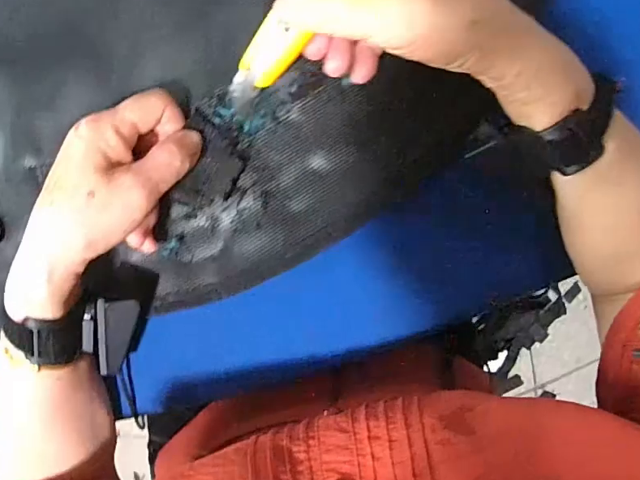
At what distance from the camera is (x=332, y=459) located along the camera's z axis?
0.902ft

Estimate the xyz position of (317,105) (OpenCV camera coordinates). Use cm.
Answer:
(-0.1, -9.0, 32.8)

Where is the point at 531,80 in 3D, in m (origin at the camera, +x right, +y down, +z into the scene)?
(0.112, -0.080, 0.235)

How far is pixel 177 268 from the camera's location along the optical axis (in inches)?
13.40

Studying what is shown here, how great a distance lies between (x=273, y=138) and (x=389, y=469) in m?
0.22

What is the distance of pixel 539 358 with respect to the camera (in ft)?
3.76

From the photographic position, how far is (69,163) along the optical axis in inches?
10.11

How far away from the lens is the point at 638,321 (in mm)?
284

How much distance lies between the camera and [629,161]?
0.844ft

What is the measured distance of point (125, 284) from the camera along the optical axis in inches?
13.35

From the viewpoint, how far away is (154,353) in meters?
0.35

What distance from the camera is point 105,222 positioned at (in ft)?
0.84

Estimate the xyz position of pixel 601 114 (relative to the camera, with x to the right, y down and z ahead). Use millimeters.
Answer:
(166, -68, 252)
